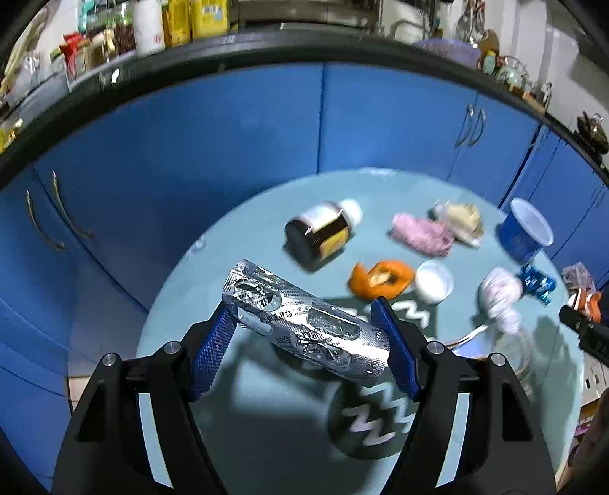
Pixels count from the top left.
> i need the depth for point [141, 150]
About 7.9 in.
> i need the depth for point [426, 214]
About 10.5 in.
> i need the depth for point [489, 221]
About 10.5 in.
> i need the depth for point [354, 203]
About 8.7 in.
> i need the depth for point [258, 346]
About 6.5 in.
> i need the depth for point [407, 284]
About 7.5 in.
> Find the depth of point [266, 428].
About 4.8 in.
